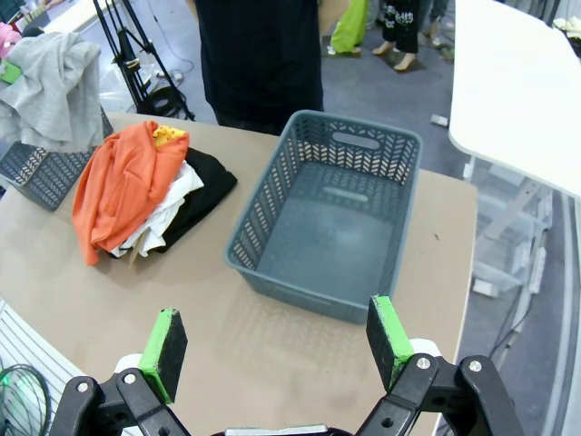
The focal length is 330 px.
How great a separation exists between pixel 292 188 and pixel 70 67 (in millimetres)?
432

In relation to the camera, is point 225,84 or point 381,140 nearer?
point 381,140

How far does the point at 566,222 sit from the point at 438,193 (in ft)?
5.16

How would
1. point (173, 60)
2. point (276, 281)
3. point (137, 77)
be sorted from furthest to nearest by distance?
point (173, 60) > point (137, 77) > point (276, 281)

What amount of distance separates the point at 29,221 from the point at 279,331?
69.2 centimetres

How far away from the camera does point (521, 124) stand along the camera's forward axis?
67.7 cm

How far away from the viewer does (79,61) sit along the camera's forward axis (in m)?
0.32

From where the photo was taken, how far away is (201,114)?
2.07 m

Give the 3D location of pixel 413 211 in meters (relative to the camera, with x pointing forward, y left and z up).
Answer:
(0.578, -0.222, 0.026)

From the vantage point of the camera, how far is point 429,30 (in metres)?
2.33

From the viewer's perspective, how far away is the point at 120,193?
50.8 cm

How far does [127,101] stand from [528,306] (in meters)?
2.78

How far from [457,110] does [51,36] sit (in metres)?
0.82

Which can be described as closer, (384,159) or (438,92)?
(384,159)

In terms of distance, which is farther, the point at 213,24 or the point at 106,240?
the point at 213,24

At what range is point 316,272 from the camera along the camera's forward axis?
21.07 inches

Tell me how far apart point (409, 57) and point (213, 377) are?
2.40m

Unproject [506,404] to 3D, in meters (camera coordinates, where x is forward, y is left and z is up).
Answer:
(0.068, -0.059, -0.049)

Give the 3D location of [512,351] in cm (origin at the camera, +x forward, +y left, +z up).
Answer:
(117.8, -98.9, -56.5)

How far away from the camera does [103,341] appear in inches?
19.71

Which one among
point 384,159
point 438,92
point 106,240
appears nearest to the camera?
point 106,240

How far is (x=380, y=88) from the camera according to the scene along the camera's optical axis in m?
2.06

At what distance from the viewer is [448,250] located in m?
0.53
